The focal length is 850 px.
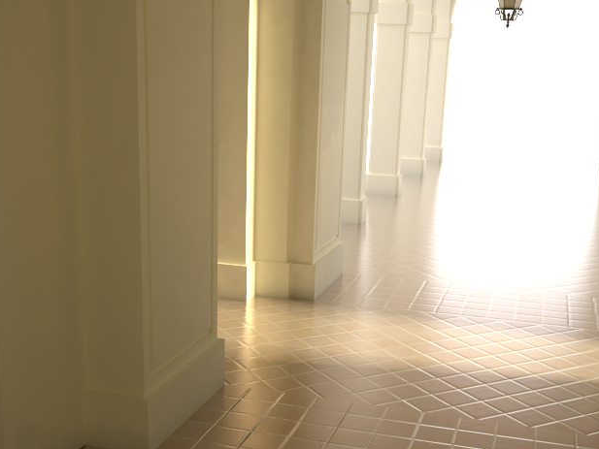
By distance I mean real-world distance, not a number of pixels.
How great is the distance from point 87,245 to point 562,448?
3778 millimetres

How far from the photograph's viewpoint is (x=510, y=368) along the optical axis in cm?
800

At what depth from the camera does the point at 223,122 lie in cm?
975

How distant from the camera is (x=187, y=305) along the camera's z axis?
21.5ft

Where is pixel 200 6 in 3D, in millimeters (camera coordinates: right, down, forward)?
(-719, -1571, 6396)

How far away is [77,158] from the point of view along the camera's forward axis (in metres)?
5.72

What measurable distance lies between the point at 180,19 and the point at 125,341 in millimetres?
2260

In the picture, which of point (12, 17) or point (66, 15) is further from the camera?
point (66, 15)

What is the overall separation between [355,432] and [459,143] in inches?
1095

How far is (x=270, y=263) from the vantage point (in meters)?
10.2

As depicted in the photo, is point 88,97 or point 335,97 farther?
point 335,97

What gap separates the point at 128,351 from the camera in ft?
19.2

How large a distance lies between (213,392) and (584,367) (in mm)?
3632

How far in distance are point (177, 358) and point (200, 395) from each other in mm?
532

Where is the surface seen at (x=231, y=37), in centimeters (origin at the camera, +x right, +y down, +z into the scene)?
(-74, -202, 957)

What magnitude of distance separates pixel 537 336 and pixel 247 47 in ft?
14.5

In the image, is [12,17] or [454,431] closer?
[12,17]

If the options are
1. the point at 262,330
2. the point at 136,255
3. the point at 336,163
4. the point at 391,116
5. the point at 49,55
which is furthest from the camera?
the point at 391,116

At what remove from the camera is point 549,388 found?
750 centimetres

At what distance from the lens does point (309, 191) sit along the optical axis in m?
10.0

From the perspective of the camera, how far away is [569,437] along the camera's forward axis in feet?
21.2

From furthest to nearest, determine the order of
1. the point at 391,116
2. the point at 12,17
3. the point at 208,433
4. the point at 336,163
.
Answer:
the point at 391,116, the point at 336,163, the point at 208,433, the point at 12,17

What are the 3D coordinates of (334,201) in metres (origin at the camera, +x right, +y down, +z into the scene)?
(0.45, -0.29, 10.96)
